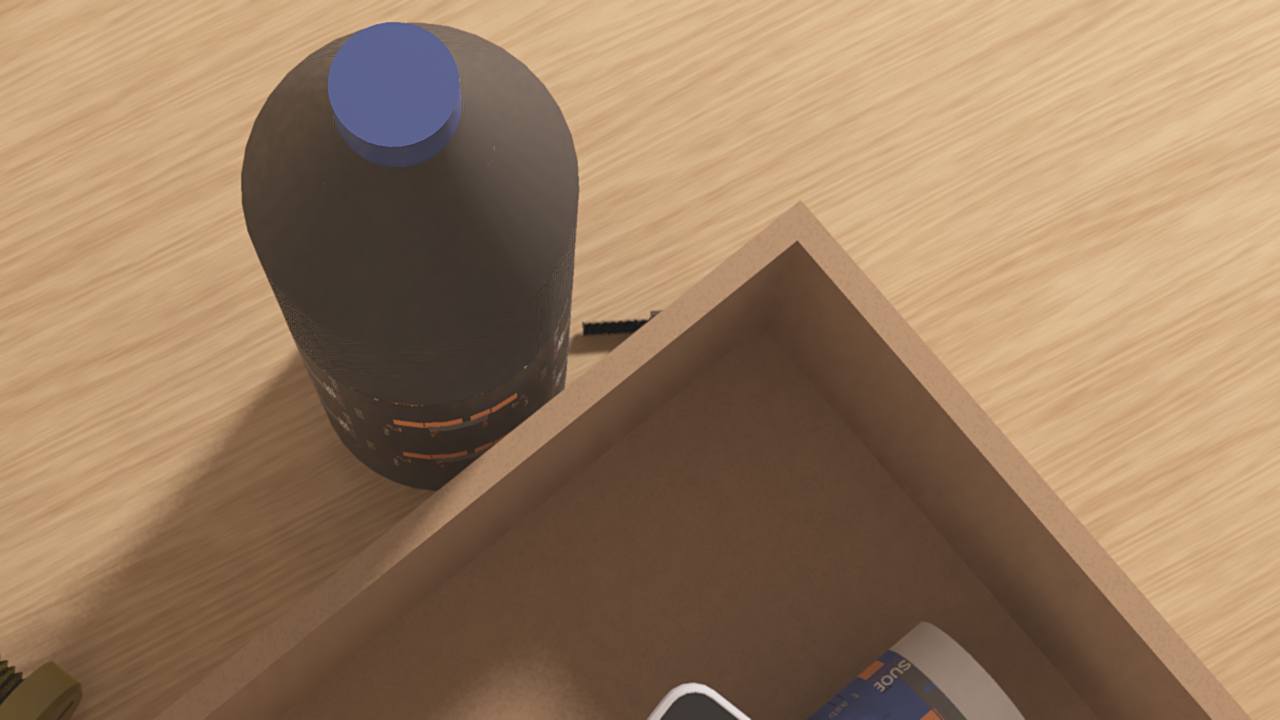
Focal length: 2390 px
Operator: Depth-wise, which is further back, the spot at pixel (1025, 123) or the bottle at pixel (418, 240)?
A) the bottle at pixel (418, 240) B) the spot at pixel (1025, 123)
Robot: B
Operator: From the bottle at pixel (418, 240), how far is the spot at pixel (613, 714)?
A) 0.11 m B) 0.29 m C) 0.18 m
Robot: B
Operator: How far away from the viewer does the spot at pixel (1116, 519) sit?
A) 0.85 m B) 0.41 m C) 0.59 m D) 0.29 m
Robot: A
